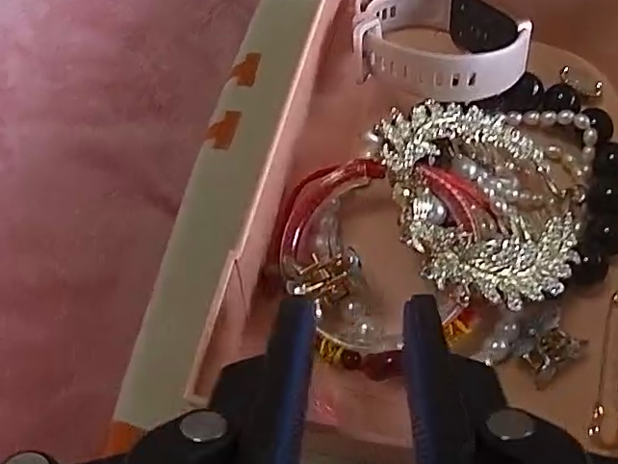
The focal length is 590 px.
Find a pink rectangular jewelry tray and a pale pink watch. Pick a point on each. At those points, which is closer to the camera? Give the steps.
Pink rectangular jewelry tray: pixel (597, 25), depth ≈ 22.7 cm
Pale pink watch: pixel (490, 68), depth ≈ 18.2 cm
Comparison: 18.2 < 22.7
Answer: pale pink watch
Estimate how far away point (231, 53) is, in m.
0.398
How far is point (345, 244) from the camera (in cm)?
18.0
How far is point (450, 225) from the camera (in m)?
0.167
